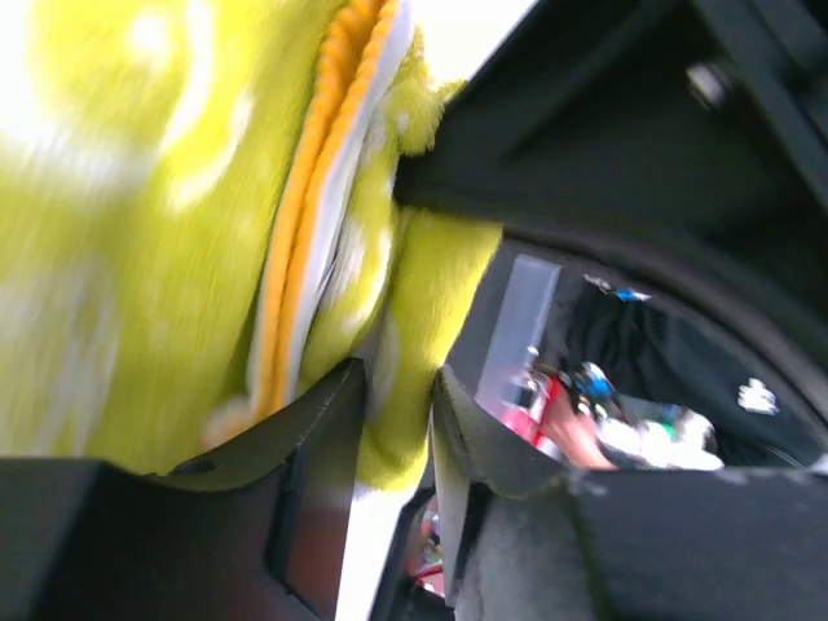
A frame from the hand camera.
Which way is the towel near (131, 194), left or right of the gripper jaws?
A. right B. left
B.
